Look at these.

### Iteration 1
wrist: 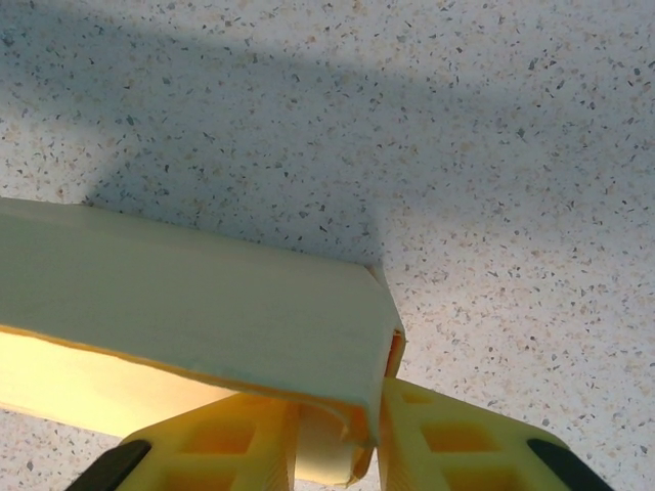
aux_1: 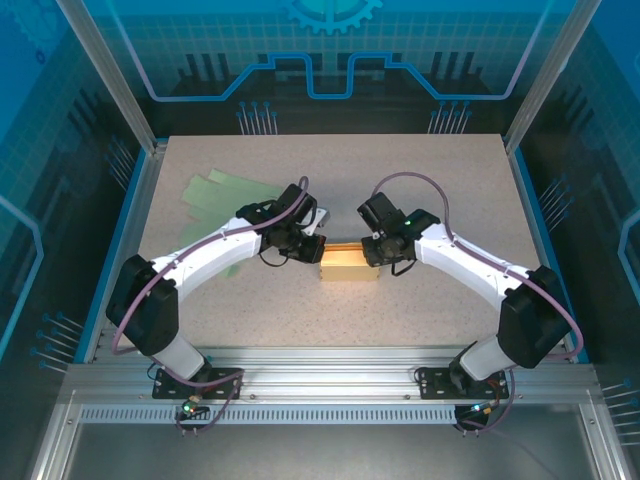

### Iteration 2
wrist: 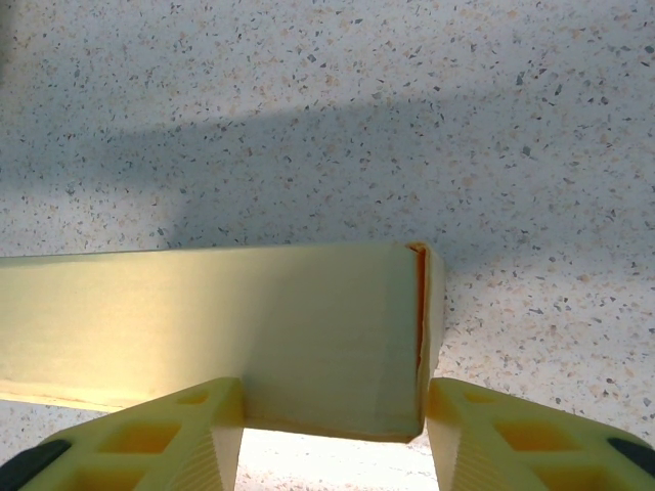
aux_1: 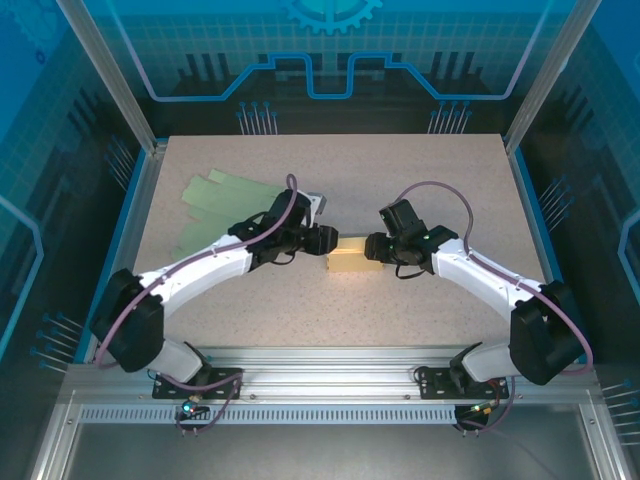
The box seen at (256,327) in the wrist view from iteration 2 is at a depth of 92 millimetres.
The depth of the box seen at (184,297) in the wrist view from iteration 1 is 98 millimetres.
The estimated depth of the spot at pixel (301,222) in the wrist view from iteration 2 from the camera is 200 millimetres.
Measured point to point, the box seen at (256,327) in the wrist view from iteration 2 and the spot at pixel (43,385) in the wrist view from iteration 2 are 66 millimetres apart.
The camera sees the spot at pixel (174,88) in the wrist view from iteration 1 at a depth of 195 millimetres.
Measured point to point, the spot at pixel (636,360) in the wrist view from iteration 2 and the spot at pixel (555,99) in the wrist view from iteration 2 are 112 millimetres apart.
